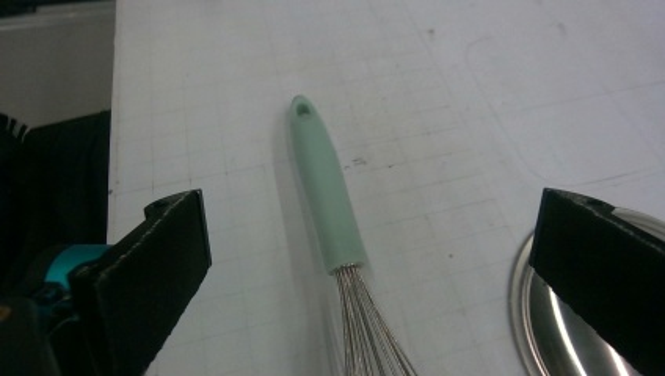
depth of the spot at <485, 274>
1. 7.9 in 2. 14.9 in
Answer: 1.
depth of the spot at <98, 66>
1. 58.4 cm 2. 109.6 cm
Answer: 2.
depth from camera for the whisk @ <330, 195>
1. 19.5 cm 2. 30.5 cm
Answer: 1.
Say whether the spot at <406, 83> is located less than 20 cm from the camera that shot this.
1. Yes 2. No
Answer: 2.
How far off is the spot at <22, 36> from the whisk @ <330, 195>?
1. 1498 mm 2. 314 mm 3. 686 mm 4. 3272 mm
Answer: 1.
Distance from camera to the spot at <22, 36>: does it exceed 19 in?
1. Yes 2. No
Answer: 1.
